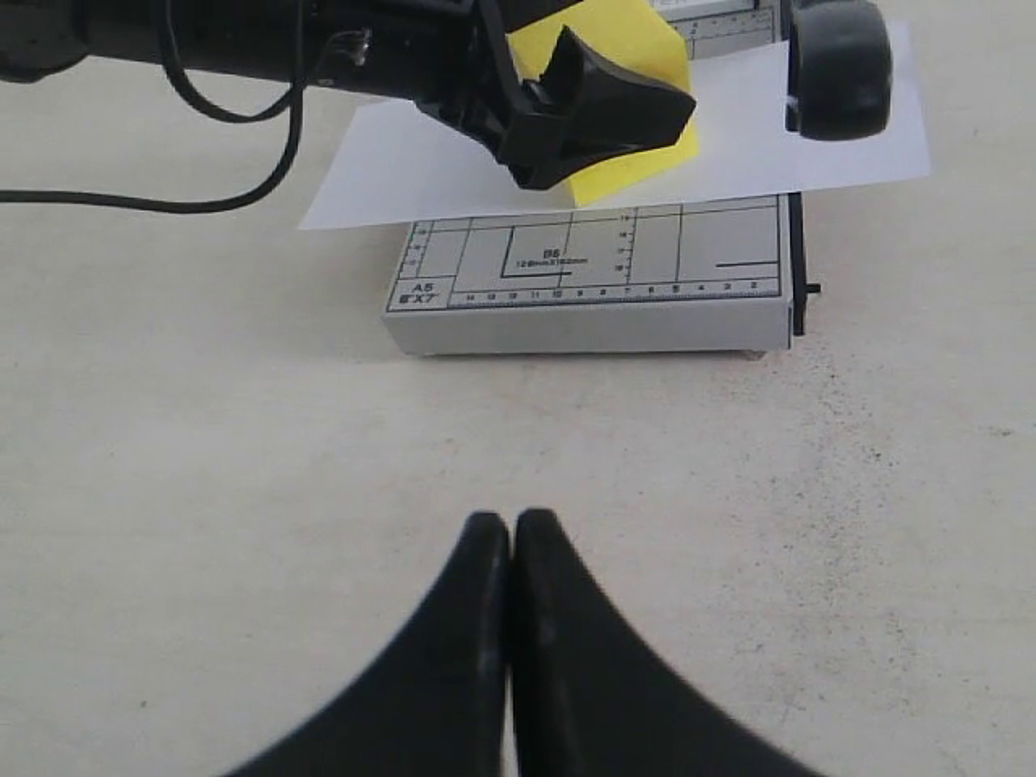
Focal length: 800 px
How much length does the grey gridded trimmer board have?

17.6 cm

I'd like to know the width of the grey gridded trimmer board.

6.6 cm

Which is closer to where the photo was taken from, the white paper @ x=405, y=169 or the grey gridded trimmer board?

the grey gridded trimmer board

